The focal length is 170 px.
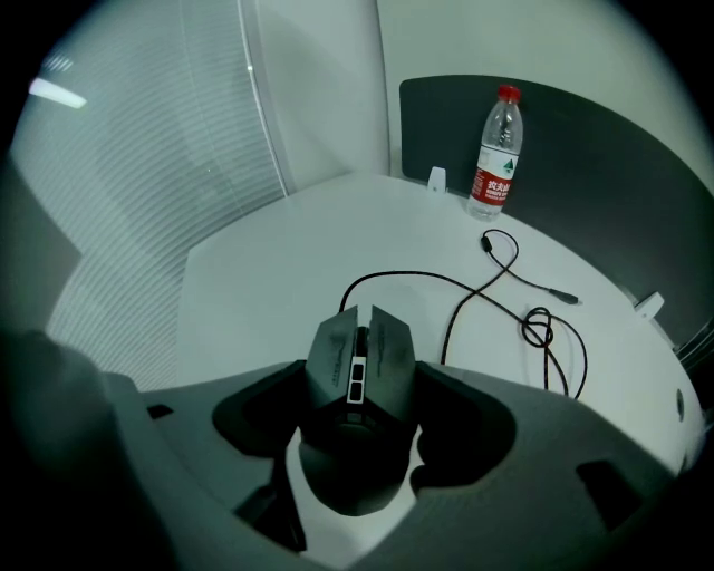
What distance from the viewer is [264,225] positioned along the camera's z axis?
1.057 feet

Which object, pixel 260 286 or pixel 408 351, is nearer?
pixel 408 351

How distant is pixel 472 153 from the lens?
22.0 centimetres

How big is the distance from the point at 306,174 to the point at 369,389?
22.15 inches

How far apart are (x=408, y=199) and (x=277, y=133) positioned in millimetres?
392

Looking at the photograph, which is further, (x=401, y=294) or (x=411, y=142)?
(x=411, y=142)

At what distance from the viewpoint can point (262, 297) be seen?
192 mm

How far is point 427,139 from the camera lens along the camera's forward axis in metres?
0.27

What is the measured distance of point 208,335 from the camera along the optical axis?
6.41 inches

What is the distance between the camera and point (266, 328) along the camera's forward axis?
0.16 m

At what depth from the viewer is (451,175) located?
281 millimetres

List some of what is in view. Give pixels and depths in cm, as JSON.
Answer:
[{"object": "white curved table", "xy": [291, 258], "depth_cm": 23.3}, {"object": "angular grey wired computer mouse", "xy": [359, 369], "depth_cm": 9.5}]

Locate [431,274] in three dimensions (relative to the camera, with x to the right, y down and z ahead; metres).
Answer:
(0.082, -0.008, 0.178)

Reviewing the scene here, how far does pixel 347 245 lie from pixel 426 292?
0.12 metres

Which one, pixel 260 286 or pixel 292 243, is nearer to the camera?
pixel 260 286

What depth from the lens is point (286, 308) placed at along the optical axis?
0.578 feet

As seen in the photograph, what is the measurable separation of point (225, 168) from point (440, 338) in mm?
575

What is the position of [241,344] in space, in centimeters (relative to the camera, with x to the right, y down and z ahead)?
(-12.4, 6.7, 15.3)
